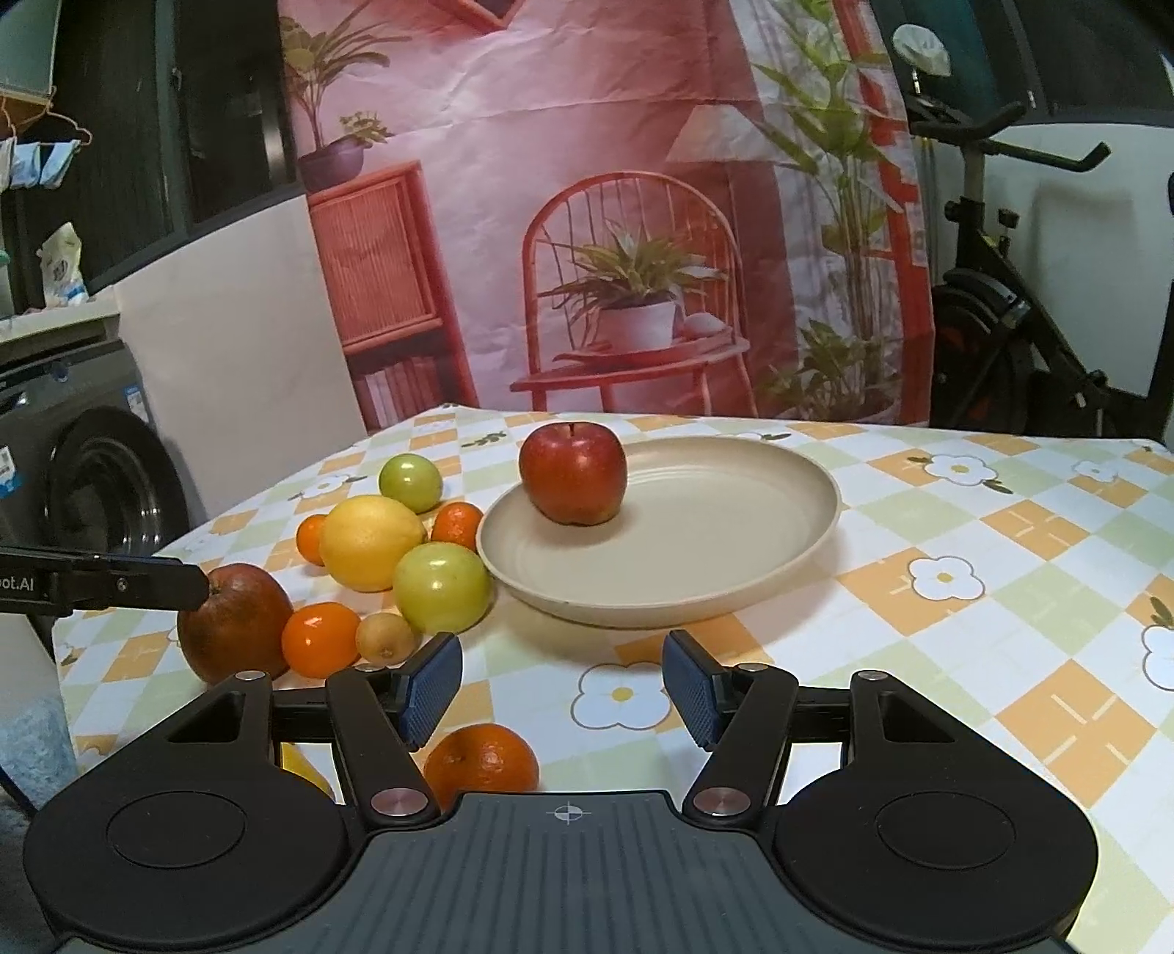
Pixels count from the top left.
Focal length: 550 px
What's the actual width across the red apple located at (572, 465)?
Answer:
Best guess: 6.1 cm.
Given the tangerine located at (320, 647) and the red apple located at (572, 465), return the one closer to the camera.
Answer:
The tangerine is the nearer one.
Could you tell me how far apart the tangerine located at (320, 647) and the red apple located at (572, 465) really are?
Answer:
I get 16.3 cm.
